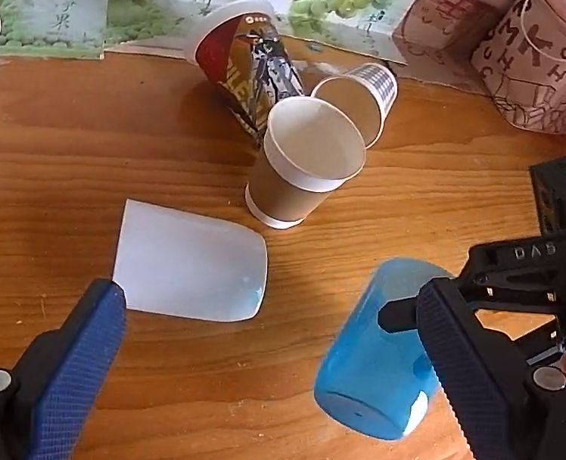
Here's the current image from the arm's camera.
Prompt: Depth estimate for the patterned box located at x=546, y=70, please.
A: 109.4 centimetres
B: 52.0 centimetres
Response: B

Prompt: nearer the camera? the blue cup located at x=376, y=358 or the printed cup located at x=244, y=70
A: the printed cup
B: the blue cup
Response: B

Prompt: Depth estimate for the small striped cup located at x=361, y=104, please.
A: 39.1 centimetres
B: 21.2 centimetres
Response: A

Prompt: does the spot at x=496, y=82 sit further than 84 centimetres away from the lens
A: No
B: Yes
Response: A

Prompt: Can you tell if the brown-sleeved paper cup located at x=304, y=161 is more than 20 centimetres away from the camera?
A: No
B: Yes
Response: B

